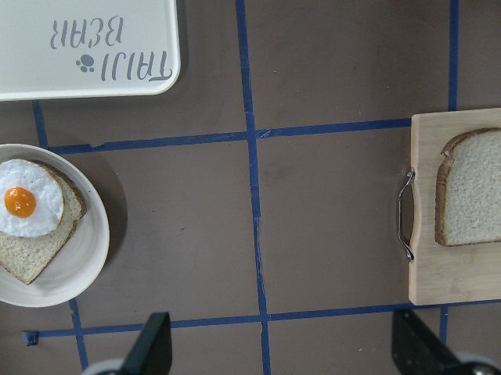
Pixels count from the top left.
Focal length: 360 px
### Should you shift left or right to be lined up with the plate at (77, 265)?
It's left for the plate at (77, 265).

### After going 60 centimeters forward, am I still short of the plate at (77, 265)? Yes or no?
no

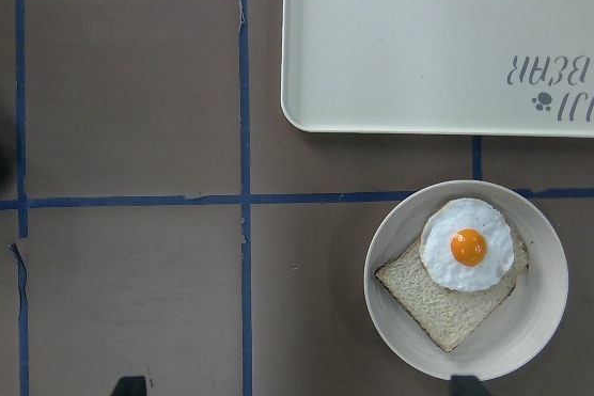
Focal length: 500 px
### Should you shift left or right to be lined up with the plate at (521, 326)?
It's right for the plate at (521, 326).

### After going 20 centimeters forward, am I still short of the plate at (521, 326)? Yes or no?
yes

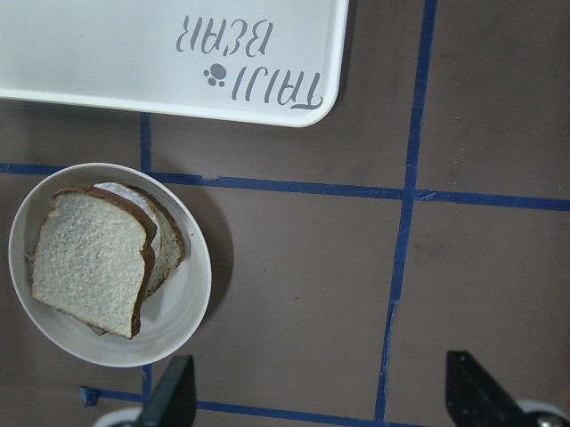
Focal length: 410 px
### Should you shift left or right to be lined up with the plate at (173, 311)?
It's left for the plate at (173, 311).

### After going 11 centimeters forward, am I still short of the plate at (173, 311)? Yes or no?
yes

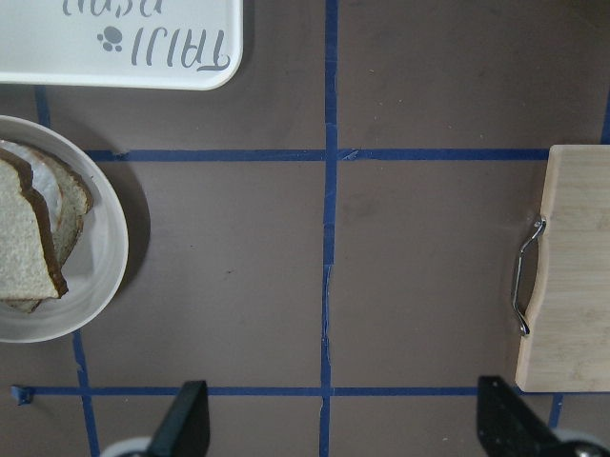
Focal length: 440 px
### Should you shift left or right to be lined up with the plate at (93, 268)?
It's left for the plate at (93, 268).

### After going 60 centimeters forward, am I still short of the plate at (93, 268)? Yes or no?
no

